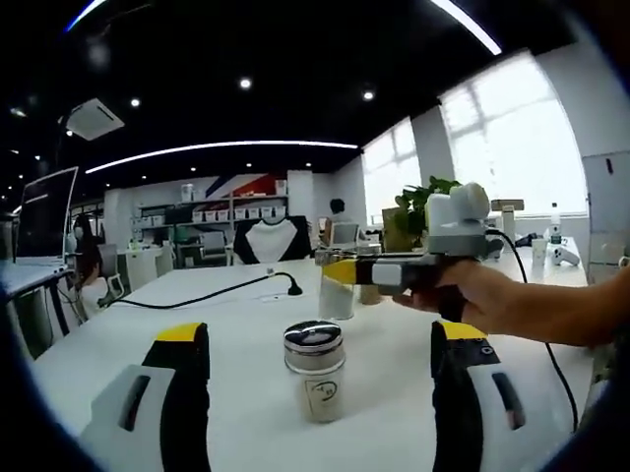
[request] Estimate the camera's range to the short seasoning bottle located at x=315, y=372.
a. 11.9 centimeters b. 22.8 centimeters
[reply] a. 11.9 centimeters
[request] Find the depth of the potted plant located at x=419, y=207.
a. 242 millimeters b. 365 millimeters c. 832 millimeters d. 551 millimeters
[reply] c. 832 millimeters
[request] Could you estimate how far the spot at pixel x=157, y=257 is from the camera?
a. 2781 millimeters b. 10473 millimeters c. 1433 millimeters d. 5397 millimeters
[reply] a. 2781 millimeters
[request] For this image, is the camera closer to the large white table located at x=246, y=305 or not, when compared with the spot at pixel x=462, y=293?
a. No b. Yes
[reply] a. No
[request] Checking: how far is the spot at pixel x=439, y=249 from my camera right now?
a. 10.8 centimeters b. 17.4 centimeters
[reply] b. 17.4 centimeters
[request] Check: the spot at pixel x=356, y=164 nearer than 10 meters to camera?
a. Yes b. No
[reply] a. Yes
